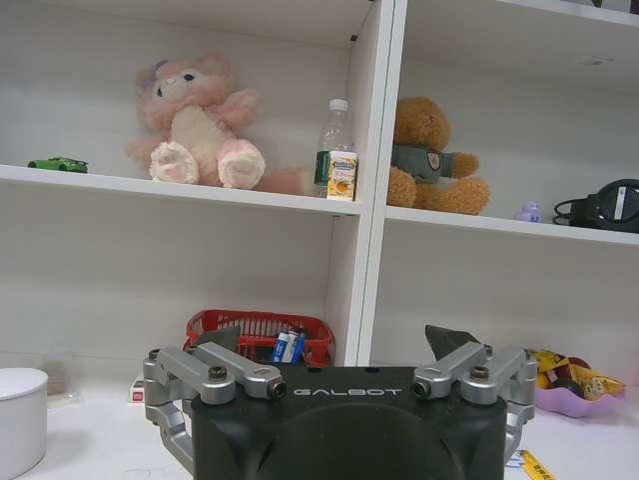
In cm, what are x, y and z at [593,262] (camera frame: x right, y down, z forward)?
(64.6, 4.4, 89.2)

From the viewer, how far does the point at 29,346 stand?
76.6 cm

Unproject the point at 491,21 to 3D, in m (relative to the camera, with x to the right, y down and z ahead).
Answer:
(0.295, -0.367, 0.641)

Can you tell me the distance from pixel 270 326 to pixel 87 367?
34.8 cm

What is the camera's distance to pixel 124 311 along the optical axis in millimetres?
781

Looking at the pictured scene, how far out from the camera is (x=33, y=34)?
0.73m

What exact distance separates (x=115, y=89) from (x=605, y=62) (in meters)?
0.94

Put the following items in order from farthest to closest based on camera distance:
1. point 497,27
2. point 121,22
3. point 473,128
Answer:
point 473,128 → point 121,22 → point 497,27

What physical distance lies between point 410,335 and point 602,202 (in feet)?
1.46

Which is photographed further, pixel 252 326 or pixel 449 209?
pixel 252 326

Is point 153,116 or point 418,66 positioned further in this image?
point 418,66

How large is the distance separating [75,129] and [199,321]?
44.1 centimetres

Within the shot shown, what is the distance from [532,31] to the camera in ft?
2.17

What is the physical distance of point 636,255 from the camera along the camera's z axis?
2.969 ft

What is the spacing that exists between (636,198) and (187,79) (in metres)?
0.81

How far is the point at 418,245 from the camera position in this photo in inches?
33.09

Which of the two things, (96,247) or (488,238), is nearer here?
(96,247)

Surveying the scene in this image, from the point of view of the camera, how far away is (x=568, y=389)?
71.6 centimetres

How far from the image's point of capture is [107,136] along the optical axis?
2.483 ft

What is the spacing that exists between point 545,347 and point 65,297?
3.416 ft

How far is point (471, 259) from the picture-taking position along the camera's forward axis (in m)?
0.86

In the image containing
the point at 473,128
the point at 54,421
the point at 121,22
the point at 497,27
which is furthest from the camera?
the point at 473,128

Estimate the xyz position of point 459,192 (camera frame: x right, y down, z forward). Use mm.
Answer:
(239, -83, 638)
